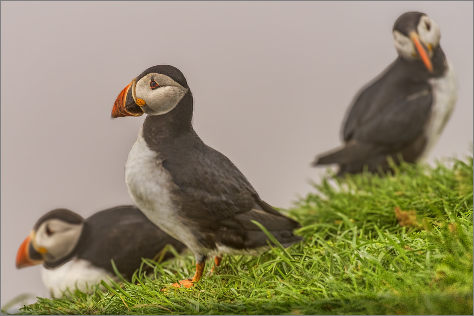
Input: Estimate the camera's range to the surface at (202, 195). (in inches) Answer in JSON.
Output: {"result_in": 22.4}
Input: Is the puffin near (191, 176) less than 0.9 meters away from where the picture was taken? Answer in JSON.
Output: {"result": true}
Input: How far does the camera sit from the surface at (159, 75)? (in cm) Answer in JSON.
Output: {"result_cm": 56.1}
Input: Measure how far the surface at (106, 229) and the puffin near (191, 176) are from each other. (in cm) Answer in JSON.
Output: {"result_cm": 19.4}
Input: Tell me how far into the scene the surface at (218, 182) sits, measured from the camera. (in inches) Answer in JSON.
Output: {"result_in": 22.6}
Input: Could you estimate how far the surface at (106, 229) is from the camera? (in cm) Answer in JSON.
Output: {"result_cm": 71.3}
